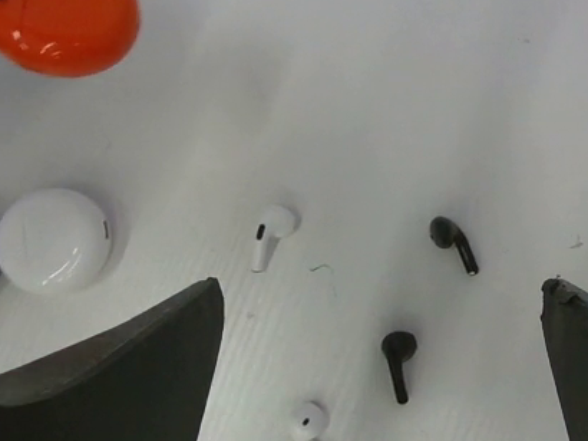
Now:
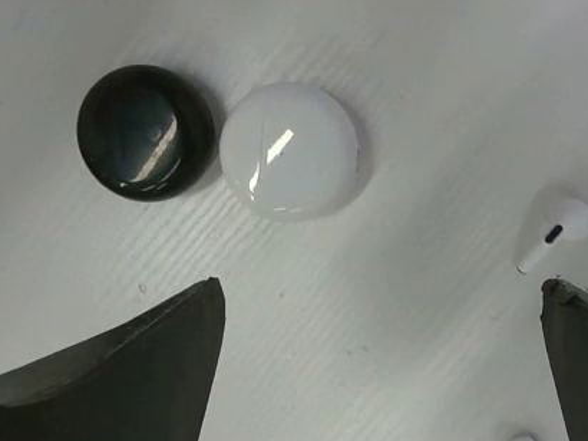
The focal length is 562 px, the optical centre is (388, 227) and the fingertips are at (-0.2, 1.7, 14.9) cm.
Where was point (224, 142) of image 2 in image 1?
out of view
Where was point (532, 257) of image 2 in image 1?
[257, 256]
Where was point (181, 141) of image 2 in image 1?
out of view
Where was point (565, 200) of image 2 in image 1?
[264, 208]
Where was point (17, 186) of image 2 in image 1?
out of view
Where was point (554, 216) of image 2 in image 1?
[259, 220]
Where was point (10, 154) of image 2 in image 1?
out of view
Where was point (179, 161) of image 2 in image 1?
out of view
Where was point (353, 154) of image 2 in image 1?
[99, 223]
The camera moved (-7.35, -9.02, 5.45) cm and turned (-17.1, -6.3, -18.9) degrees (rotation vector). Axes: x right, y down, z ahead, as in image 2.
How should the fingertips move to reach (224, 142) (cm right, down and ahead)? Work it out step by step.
In image 1: out of view, so can't triangulate
Depth by eye ≈ 19.7 cm
Right of the camera = (x - centre x) × depth / focal length = (224 - 388) × 19.7 / 562 = -5.7 cm
Down from the camera = (y - centre y) × depth / focal length = (142 - 227) × 19.7 / 562 = -3.0 cm
From the fingertips = (right, down, depth) - fingertips = (-5.7, -3.0, 19.7) - (-0.2, 1.7, 14.9) = (-5.5, -4.7, 4.8) cm
Between the fingers? no
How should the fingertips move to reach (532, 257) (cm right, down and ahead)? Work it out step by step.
In image 1: (257, 256)
Lens distortion: small
With the camera's turn undone = (257, 256) rotated by (17.1, 6.3, 18.9) degrees = (342, 54)
Parallax in y = 54 - 257 = -203 px
Pixels from centre = 54 - 227 = -173 px
Depth = (focal length × move down - pixels from centre × move ahead) / parallax = (562 × (-9.02) - (-173) × 5.45) / (-203) = (-5069.24 - (-942.85)) / (-203) = -4126.39 / (-203) = 20.3 cm
Right of the camera = (x - centre x) × depth / focal length = (532 - 388) × 20.3 / 562 = 5.2 cm
Down from the camera = (y - centre y) × depth / focal length = (257 - 227) × 20.3 / 562 = 1.1 cm
From the fingertips = (right, down, depth) - fingertips = (5.2, 1.1, 20.3) - (-0.2, 1.7, 14.9) = (5.4, -0.6, 5.4) cm
Between the fingers? no
